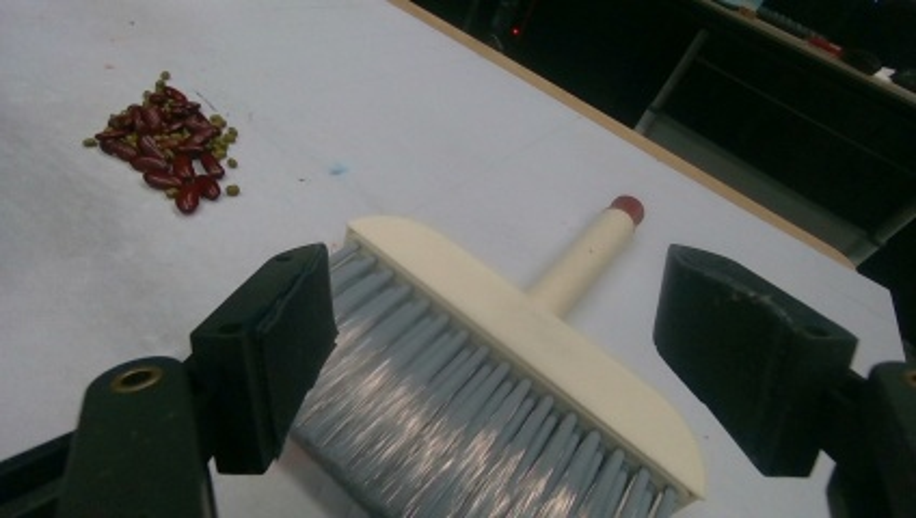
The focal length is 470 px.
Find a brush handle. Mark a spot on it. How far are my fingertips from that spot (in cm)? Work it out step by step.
Where the fingertips would meet: at (494, 286), depth ≈ 11.2 cm
Brush handle: at (560, 285), depth ≈ 22.8 cm
Forward = object depth − fingertip depth = 22.8 − 11.2 = 11.6 cm
Right of the fingertips ≈ 4.1 cm
Down from the fingertips ≈ 0.7 cm
Distance = √(forward² + right² + down²) = √(11.6² + 4.1² + 0.7²) = 12.3 cm
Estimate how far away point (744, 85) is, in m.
1.420
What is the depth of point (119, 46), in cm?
27.4
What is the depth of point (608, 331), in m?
0.234
